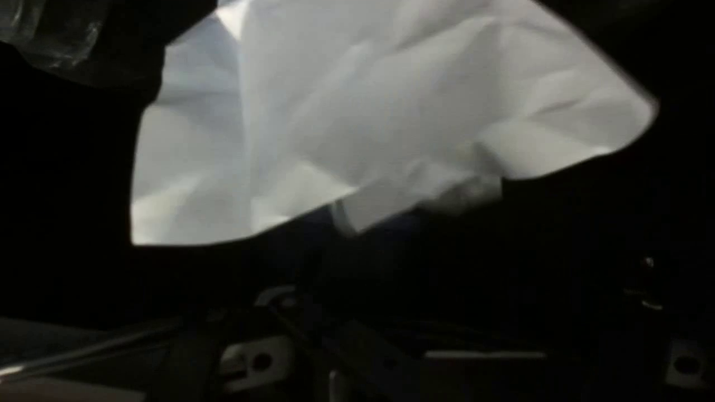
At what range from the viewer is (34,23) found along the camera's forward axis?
274 millimetres

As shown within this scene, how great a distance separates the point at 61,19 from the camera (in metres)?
0.284

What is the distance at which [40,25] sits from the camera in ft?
0.912

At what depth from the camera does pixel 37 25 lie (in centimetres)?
27.7

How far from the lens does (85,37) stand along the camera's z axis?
304 mm

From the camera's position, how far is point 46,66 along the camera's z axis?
0.305 m

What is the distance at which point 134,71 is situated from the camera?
35.4 centimetres

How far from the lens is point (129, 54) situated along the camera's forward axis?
0.342m
